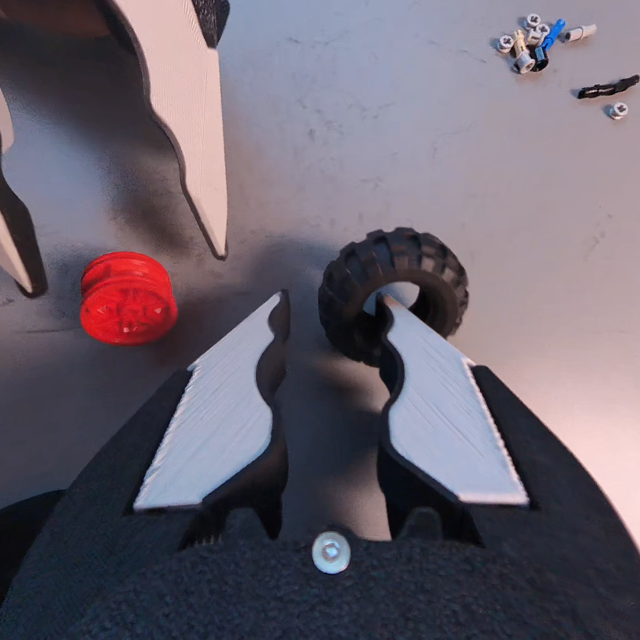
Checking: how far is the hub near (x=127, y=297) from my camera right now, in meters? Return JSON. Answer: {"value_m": 0.127}
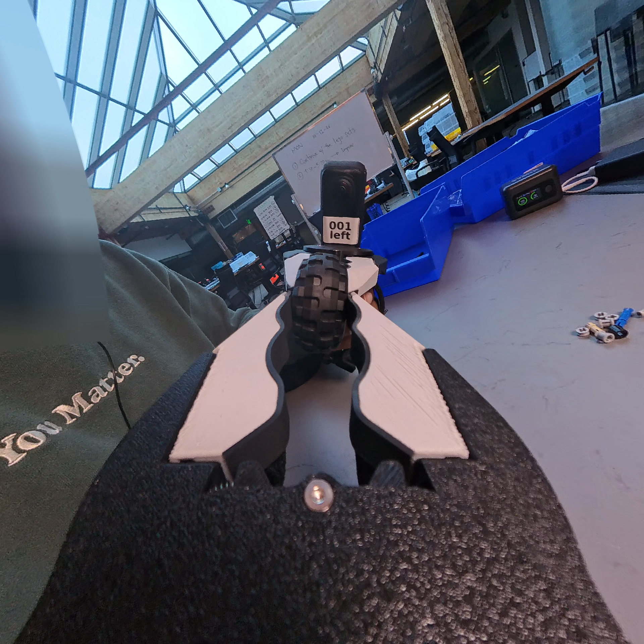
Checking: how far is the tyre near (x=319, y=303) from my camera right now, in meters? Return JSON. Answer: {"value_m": 0.128}
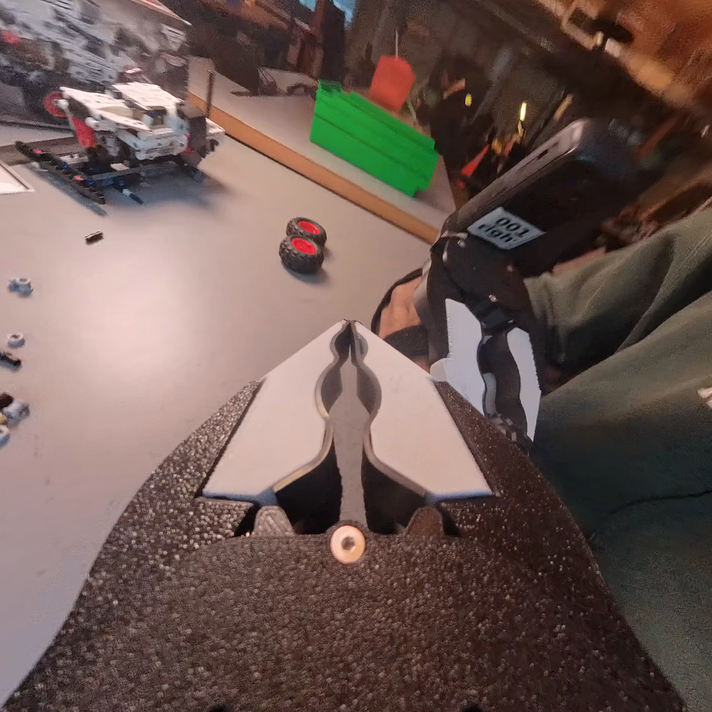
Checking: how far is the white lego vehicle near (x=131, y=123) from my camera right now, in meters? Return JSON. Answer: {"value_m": 0.301}
